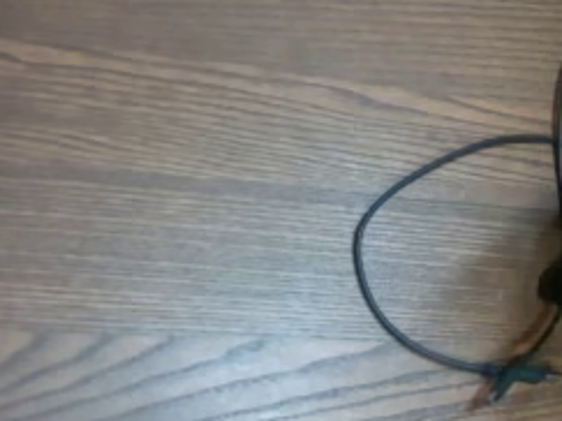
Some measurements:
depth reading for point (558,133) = 49.3cm.
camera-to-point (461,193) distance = 46.9cm.
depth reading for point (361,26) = 49.5cm.
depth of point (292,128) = 46.5cm.
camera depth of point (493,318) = 44.6cm.
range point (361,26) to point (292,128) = 8.8cm.
